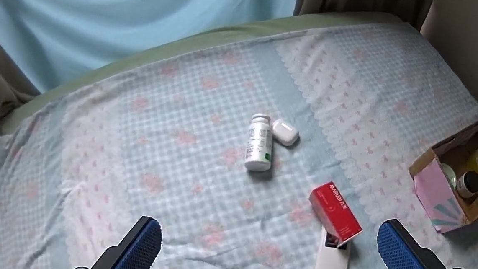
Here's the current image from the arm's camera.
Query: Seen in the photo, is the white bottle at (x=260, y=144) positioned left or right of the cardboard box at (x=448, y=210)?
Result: left
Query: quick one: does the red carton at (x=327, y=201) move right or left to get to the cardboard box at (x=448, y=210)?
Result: right
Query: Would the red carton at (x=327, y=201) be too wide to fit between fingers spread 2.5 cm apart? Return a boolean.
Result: true
